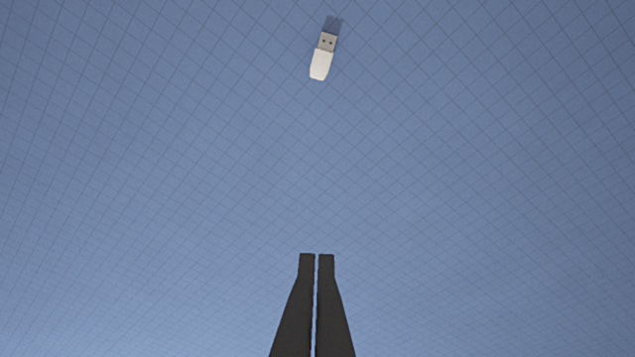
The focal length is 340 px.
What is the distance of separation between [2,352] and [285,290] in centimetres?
50.1

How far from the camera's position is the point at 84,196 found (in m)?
0.35

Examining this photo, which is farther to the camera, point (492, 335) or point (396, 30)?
point (492, 335)

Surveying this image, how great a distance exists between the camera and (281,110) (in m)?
0.29

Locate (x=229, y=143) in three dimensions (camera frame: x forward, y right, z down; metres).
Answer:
(0.308, -0.079, -0.032)

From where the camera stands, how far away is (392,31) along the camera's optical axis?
0.25 metres

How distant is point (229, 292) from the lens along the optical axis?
43.7cm

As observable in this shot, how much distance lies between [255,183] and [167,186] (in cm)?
8.9

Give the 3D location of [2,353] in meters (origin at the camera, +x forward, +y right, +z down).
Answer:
(0.553, -0.508, 0.283)

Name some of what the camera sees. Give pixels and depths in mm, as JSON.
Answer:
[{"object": "USB stick", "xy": [322, 56], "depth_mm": 253}]

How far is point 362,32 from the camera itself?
24.9 centimetres

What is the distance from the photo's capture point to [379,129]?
29.5 cm

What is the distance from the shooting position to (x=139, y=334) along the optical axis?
50.5 centimetres

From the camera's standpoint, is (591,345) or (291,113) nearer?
(291,113)

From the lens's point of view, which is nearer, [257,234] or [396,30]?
[396,30]

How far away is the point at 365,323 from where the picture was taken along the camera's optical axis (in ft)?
1.54

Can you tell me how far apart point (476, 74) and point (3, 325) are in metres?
0.70

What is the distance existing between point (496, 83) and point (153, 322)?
0.51 m
